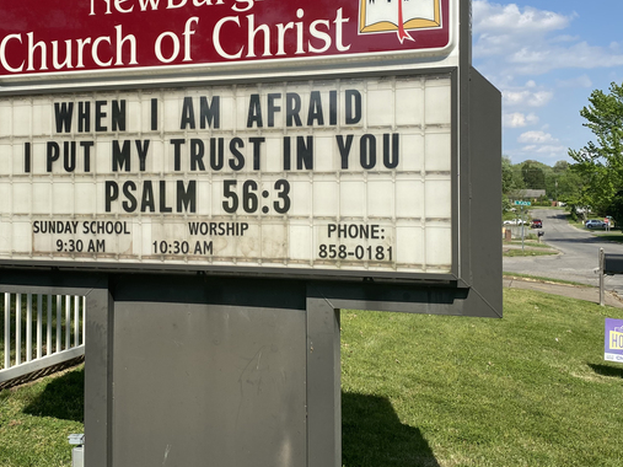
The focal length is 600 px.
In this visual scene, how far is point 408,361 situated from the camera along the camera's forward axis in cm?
883

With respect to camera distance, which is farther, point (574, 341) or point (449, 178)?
point (574, 341)

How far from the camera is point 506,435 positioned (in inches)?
240

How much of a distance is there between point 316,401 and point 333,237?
1058mm

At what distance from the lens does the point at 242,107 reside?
385 centimetres

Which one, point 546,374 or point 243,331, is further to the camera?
point 546,374

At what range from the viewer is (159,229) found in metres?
3.97

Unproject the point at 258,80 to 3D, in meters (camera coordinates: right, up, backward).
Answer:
(-0.34, 0.99, -3.80)

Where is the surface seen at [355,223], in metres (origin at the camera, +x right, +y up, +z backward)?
(0.27, 0.07, -3.75)

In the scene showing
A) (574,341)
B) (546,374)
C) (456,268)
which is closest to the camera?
(456,268)

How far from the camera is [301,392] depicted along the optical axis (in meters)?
4.00

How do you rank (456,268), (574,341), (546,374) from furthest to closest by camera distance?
(574,341), (546,374), (456,268)

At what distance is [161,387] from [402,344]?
6.27m

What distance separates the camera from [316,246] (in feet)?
12.4

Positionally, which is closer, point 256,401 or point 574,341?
point 256,401

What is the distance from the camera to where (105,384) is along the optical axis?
4.17 metres

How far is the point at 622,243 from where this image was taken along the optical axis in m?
52.0

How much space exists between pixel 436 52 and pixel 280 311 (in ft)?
6.25

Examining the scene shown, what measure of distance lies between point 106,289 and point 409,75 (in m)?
2.50

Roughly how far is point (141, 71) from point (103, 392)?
2253mm

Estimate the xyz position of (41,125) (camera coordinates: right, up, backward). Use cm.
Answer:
(-196, 78, -413)

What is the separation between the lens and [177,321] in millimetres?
4137

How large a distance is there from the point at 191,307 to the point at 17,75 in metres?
2.13
